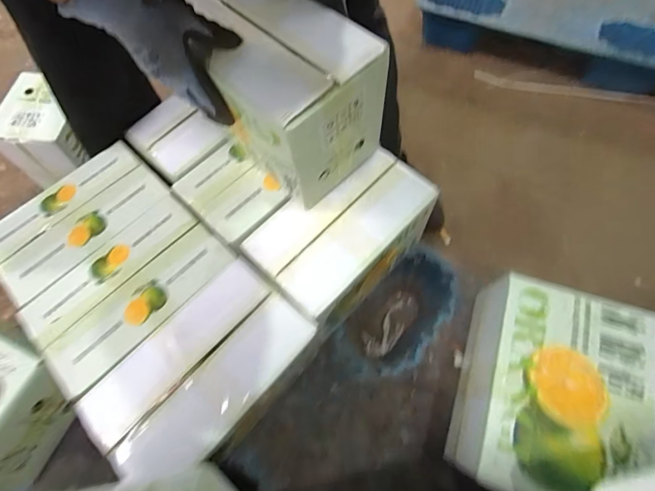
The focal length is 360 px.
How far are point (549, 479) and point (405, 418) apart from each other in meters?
0.203

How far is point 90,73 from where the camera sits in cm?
52.6

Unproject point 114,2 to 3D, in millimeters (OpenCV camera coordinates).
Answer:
(-192, -219, 307)

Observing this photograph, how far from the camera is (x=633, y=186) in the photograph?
95.5 cm

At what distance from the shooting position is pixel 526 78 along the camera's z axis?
1091 mm

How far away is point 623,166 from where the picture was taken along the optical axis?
994mm

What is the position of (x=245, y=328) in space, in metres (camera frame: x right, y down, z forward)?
(-0.106, 0.105, 0.453)

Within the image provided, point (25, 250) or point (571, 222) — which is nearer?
point (25, 250)

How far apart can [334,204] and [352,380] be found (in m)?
0.298

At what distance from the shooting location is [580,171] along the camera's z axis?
1004 millimetres

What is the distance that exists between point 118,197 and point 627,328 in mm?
724

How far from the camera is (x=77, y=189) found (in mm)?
541

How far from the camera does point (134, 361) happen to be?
0.433 metres

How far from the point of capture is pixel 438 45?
1115mm

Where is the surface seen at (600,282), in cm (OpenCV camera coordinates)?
(61.8, 8.4, 86.7)

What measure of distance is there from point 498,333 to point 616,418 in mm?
144

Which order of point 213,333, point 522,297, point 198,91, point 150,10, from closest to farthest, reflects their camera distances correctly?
point 150,10, point 198,91, point 213,333, point 522,297

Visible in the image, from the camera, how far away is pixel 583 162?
3.324 feet

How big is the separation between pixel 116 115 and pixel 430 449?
0.732 m

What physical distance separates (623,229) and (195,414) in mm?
1025

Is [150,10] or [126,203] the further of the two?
[126,203]

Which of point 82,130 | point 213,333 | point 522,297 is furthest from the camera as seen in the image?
point 82,130

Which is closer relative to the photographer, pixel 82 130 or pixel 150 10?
pixel 150 10
